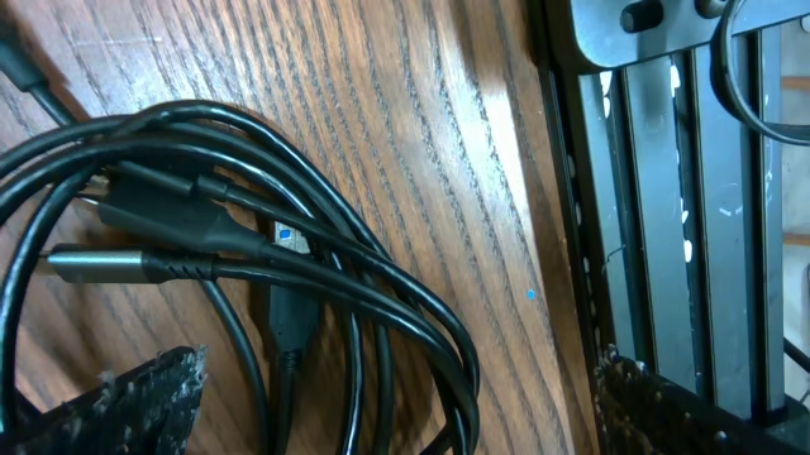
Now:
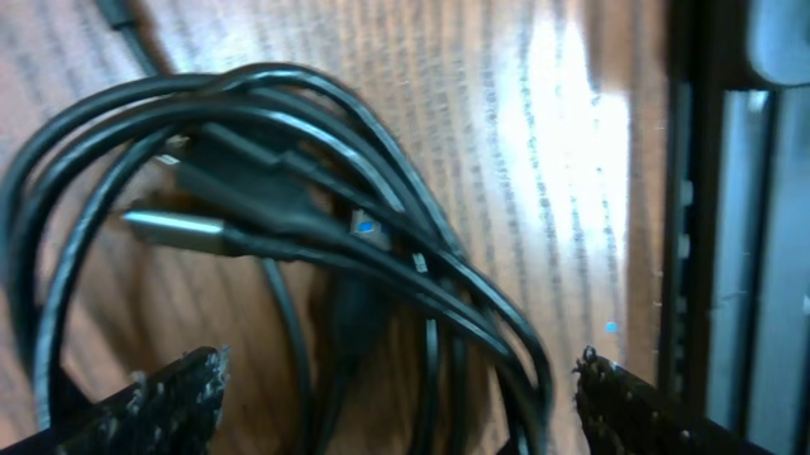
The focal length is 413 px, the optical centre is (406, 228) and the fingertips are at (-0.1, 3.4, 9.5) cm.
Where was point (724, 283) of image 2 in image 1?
[609, 241]
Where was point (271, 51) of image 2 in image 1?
[177, 91]
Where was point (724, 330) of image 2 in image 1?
[617, 281]
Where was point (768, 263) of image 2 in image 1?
[643, 217]
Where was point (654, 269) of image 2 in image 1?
[560, 237]
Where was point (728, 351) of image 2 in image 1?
[625, 299]
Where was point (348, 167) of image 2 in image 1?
[261, 184]
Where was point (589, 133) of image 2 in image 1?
[476, 124]
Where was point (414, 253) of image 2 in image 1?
[332, 253]
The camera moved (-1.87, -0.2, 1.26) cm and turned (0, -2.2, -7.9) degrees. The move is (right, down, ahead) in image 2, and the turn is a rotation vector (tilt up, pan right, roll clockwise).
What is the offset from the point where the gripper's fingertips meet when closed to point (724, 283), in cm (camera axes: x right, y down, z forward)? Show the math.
In image 1: (609, 241)
Lens distortion: small
With the camera's turn undone = (609, 241) rotated by (0, 2.2, 7.9) degrees = (625, 271)
Parallax in x = 625 - 724 = -99 px
Pixels from centre = 625 - 406 = 219 px
Depth = (focal length * move right - pixels from centre * move ahead) / parallax = (413 * (-1.87) - 219 * 1.26) / (-99) = (-772.31 - 275.94) / (-99) = -1048.25 / (-99) = 10.6 cm
Right of the camera = (x - centre x) * depth / focal length = (724 - 406) * 10.6 / 413 = 8.2 cm
Down from the camera = (y - centre y) * depth / focal length = (283 - 228) * 10.6 / 413 = 1.4 cm
From the fingertips = (right, down, depth) - fingertips = (8.2, 1.4, 10.6) - (-0.1, 3.4, 9.5) = (8.3, -2.0, 1.1) cm
Is that point where the fingertips would close? no
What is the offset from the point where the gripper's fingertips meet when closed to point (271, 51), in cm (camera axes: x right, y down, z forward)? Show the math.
In image 1: (177, 91)
Lens distortion: small
With the camera's turn undone = (177, 91) rotated by (0, 2.2, 7.9) degrees = (218, 65)
Parallax in x = 218 - 271 = -53 px
Pixels from centre = 218 - 406 = -188 px
Depth = (focal length * move right - pixels from centre * move ahead) / parallax = (413 * (-1.87) - (-188) * 1.26) / (-53) = (-772.31 - (-236.88)) / (-53) = -535.43 / (-53) = 10.1 cm
Right of the camera = (x - centre x) * depth / focal length = (271 - 406) * 10.1 / 413 = -3.3 cm
Down from the camera = (y - centre y) * depth / focal length = (51 - 228) * 10.1 / 413 = -4.3 cm
From the fingertips = (right, down, depth) - fingertips = (-3.3, -4.3, 10.1) - (-0.1, 3.4, 9.5) = (-3.2, -7.7, 0.6) cm
Is that point where the fingertips would close? no
